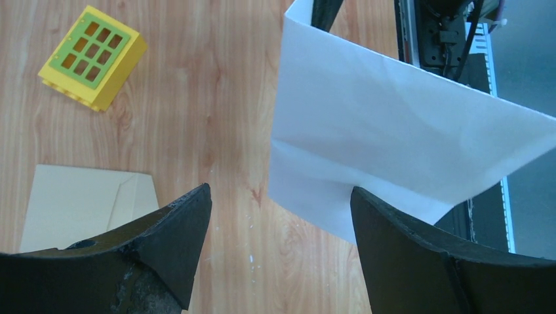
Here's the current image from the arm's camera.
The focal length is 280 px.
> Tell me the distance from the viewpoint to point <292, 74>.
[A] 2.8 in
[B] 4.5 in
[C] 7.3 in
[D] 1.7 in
[B]
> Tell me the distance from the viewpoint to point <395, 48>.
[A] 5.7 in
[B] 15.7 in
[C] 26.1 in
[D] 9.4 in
[B]
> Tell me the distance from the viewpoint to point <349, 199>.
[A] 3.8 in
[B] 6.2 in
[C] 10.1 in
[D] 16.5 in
[B]
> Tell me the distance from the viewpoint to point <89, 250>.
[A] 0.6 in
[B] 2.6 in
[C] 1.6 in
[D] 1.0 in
[B]
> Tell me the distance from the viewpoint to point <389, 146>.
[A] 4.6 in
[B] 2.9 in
[A]
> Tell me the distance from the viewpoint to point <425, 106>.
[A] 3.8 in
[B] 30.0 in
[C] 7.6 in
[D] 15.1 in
[A]
